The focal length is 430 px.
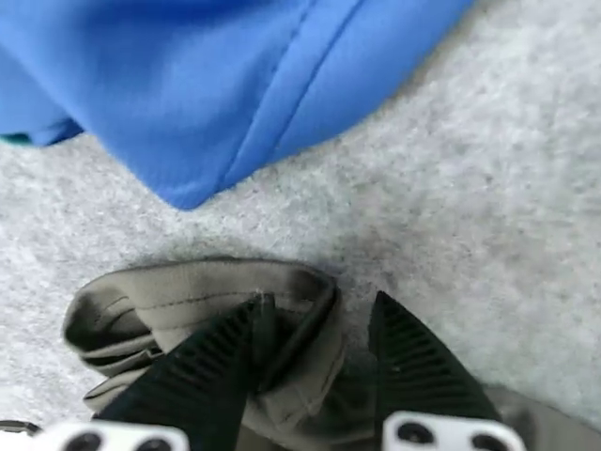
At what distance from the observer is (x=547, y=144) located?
96mm

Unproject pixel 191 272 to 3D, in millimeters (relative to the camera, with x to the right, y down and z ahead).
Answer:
(-28, 15, 121)

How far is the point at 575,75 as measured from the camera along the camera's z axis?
0.086m

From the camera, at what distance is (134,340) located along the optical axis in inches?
5.41

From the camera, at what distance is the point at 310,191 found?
0.372ft

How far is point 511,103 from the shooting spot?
0.092m

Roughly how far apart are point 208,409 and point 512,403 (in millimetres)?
106

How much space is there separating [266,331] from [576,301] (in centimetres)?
8.7

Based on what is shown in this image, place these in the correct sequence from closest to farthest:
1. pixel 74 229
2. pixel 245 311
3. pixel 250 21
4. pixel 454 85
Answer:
pixel 250 21 → pixel 454 85 → pixel 245 311 → pixel 74 229

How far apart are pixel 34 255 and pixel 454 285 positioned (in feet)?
0.450

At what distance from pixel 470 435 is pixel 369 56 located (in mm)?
65

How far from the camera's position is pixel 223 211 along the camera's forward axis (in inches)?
4.81

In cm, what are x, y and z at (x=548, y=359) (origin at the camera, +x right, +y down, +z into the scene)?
(8.1, 4.4, 13.5)

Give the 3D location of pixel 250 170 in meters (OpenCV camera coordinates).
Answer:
(-0.008, -0.010, 0.084)

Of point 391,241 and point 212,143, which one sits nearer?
point 212,143

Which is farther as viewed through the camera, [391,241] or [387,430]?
[391,241]

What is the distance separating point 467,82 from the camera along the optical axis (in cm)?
9.1

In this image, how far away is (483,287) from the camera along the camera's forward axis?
0.123 m

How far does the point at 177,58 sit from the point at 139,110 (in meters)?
0.010

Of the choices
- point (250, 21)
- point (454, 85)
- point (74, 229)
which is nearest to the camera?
point (250, 21)

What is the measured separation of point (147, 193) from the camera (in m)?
0.123

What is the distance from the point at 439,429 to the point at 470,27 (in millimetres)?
75

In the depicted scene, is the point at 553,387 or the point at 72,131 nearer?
the point at 72,131
